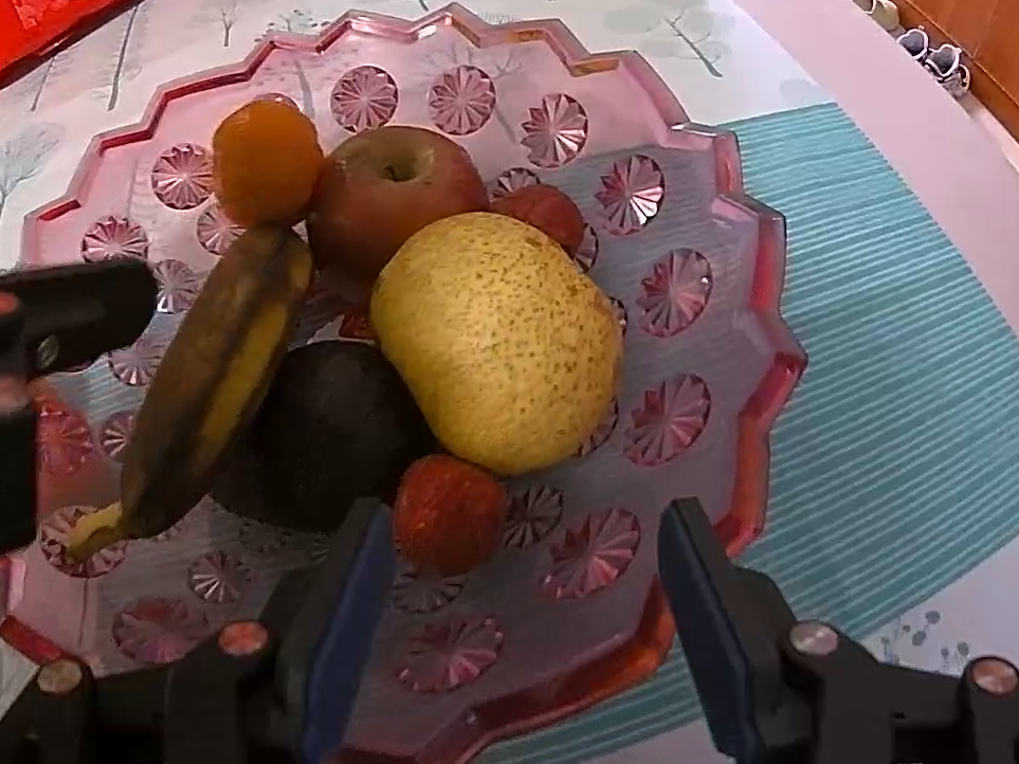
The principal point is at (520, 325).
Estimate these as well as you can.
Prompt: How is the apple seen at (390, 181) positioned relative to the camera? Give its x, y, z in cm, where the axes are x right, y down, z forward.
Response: (-4.4, -5.3, 20.4)

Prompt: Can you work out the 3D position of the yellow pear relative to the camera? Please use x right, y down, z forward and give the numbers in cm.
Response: (-0.5, -0.1, 15.4)

